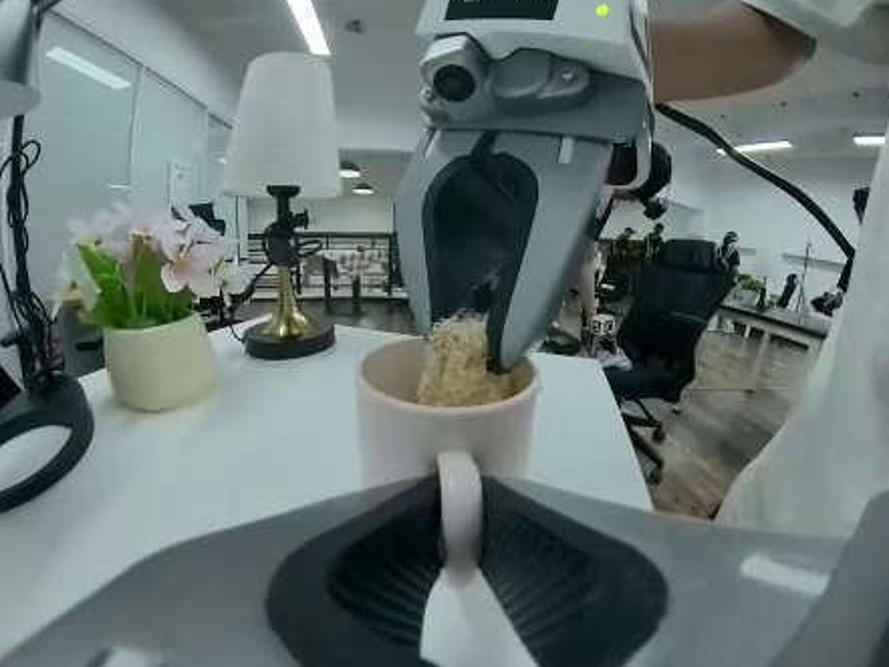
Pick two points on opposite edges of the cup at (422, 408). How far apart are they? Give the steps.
True span ≈ 7.5 cm
Endpoints: (358, 412), (537, 402)
Span in the image = √((537 − 358)² + (412 − 402)²) = 179 px
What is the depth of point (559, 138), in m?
0.106
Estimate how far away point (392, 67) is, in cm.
290.3
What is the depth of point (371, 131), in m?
3.276
